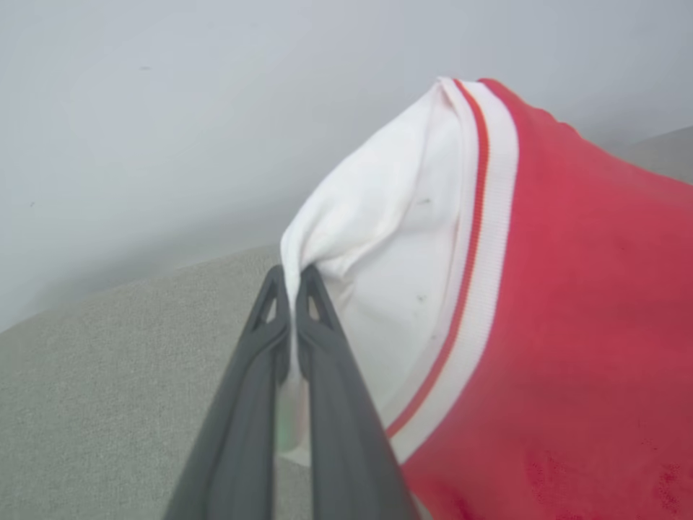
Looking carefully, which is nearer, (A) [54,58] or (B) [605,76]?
(A) [54,58]

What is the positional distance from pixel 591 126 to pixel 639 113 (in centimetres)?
8.4

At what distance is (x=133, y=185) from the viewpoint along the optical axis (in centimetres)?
41.9

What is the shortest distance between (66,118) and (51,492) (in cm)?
34.9

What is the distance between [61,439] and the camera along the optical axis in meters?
0.264

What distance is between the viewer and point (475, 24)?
15.13 inches

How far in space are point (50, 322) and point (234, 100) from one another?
0.309 meters

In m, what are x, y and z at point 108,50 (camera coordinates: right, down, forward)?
(-0.224, -0.198, 0.301)

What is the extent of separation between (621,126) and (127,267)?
81.3 centimetres

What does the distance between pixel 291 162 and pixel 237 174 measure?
0.236 feet

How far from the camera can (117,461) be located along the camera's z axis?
254mm

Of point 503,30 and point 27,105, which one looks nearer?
point 27,105

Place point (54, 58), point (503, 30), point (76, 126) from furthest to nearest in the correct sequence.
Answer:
point (503, 30) > point (76, 126) > point (54, 58)

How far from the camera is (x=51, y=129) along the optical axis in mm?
338

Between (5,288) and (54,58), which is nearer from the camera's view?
(54,58)

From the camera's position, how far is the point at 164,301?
34.4 cm

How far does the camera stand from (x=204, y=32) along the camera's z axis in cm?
31.5

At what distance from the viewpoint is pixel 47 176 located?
376 millimetres

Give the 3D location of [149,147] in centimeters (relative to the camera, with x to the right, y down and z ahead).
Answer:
(-23.0, -13.1, 38.6)

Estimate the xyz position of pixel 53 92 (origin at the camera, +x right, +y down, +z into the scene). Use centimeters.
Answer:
(-29.2, -16.8, 31.2)

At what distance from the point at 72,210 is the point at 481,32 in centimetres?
54.3

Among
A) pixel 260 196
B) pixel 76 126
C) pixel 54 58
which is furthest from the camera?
pixel 260 196

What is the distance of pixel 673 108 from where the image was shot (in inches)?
22.82
